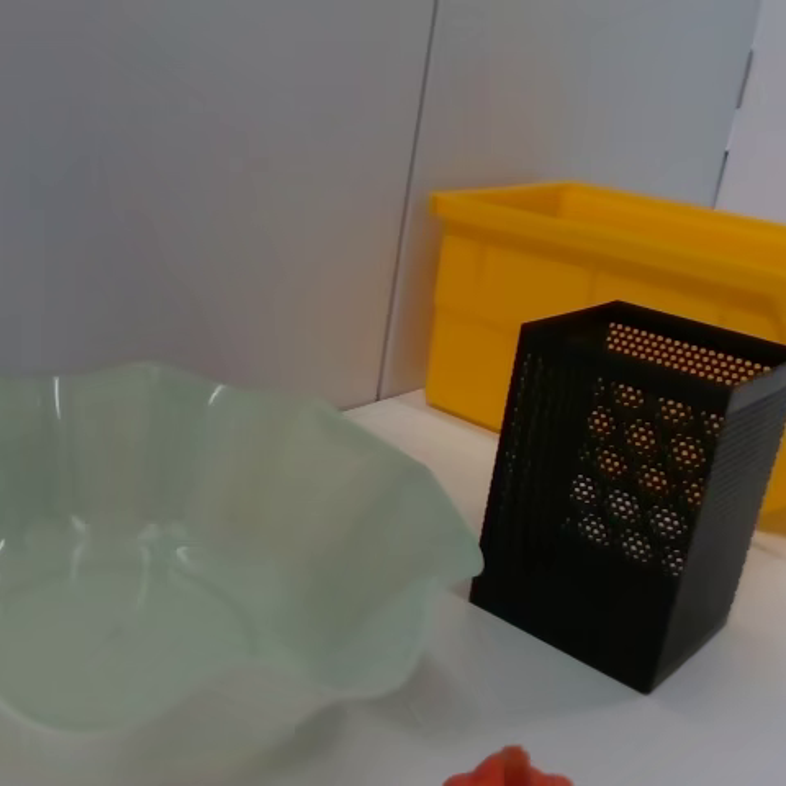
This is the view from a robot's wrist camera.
the pen holder est. width: 4 in
Euclidean distance the plate at (82, 555) to the pen holder at (631, 490): 8 in
camera range to the plate: 15 in
